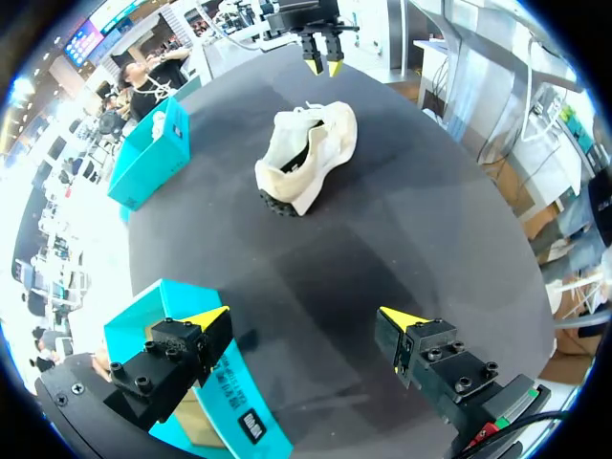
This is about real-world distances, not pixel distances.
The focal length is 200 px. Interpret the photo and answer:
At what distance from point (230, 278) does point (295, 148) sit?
270 mm

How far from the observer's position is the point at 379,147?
0.389 meters

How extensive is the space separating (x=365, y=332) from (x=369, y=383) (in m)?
0.095

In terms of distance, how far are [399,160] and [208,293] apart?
1.506ft

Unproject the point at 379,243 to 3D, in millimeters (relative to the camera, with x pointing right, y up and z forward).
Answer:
(126, -16, 326)

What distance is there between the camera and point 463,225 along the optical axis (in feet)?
0.976

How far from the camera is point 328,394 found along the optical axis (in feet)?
0.846

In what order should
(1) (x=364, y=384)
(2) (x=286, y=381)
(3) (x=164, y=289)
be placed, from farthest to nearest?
(2) (x=286, y=381) > (1) (x=364, y=384) > (3) (x=164, y=289)

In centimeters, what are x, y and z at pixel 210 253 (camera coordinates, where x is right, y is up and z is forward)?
(-19.7, -4.2, 39.3)

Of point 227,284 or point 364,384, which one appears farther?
point 227,284

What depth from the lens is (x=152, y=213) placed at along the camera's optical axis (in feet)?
1.616

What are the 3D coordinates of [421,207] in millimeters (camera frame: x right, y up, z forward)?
(216, 48, 328)

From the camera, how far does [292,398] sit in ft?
0.872

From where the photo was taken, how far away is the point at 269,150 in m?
0.335

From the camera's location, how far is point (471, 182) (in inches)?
12.46

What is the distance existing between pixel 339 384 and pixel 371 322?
12.0cm

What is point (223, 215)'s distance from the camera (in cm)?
41.7

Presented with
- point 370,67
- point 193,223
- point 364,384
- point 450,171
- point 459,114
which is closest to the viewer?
point 364,384

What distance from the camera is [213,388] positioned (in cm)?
19.8

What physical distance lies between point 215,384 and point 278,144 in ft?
1.322

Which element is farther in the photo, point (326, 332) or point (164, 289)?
point (326, 332)

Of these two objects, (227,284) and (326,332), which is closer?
(326,332)

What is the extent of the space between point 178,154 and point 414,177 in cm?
61.7
